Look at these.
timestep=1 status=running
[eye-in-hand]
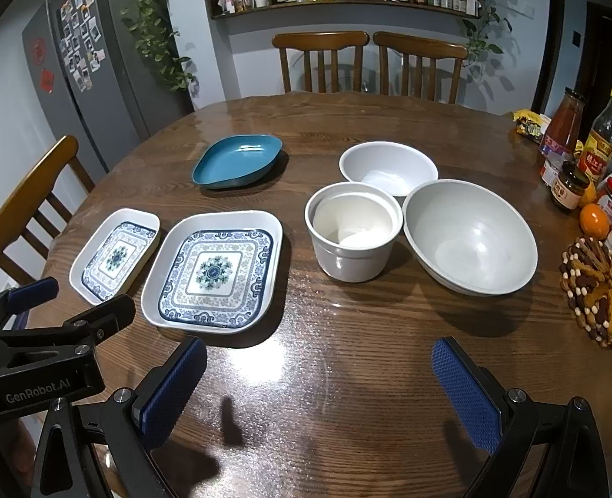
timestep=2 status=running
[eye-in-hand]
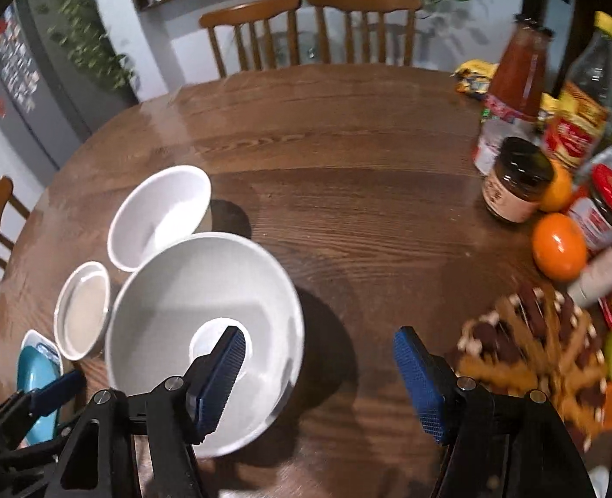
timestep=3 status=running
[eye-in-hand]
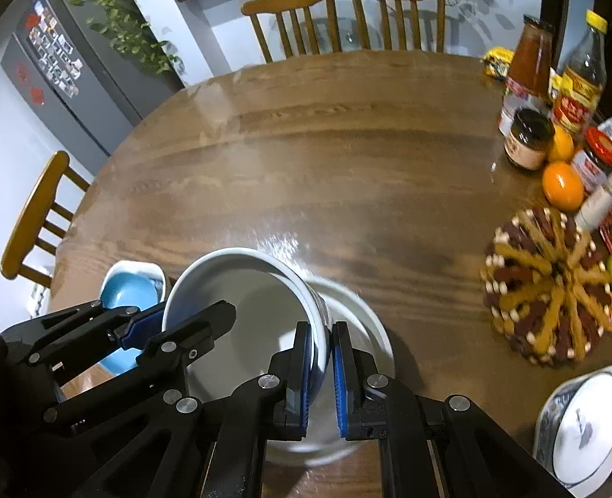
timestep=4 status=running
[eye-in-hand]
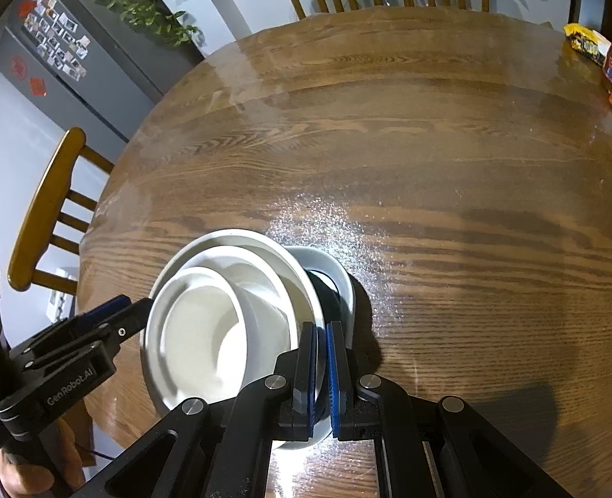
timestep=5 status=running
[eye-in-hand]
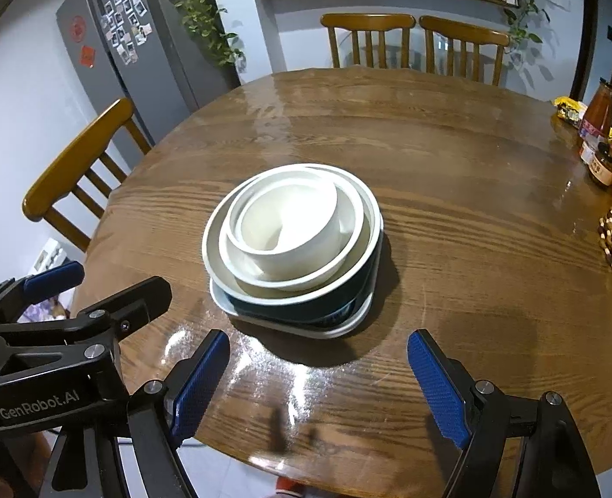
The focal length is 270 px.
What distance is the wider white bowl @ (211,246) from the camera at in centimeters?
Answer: 19.3
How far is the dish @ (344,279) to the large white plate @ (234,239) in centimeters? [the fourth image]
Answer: 6.9
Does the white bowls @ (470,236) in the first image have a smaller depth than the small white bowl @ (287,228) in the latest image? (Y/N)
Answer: N
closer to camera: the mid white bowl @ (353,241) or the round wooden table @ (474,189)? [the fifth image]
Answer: mid white bowl
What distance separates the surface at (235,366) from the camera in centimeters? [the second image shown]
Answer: 9.6
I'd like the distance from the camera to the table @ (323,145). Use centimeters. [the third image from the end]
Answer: 33.6
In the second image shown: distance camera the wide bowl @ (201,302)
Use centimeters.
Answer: 19.2
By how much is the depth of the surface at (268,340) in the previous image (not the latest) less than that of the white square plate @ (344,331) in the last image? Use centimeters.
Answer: 6.6
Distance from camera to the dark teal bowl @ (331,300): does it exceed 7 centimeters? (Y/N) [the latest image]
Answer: Y
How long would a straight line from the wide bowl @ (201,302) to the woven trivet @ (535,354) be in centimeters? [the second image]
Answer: 24.8
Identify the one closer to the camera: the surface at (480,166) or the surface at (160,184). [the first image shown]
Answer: surface at (480,166)
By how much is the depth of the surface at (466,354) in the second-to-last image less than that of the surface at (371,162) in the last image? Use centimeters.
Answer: 17.7
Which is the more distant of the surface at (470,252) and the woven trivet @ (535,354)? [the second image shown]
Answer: surface at (470,252)
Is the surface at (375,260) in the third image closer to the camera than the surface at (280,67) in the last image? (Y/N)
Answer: Y
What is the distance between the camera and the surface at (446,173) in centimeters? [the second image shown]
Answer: 24.6
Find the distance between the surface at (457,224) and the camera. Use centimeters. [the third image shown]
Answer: 23.8
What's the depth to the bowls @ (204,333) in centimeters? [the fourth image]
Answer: 14.5
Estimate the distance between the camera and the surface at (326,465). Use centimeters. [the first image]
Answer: 14.1
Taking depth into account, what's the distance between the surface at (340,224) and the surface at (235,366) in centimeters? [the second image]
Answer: 16.1
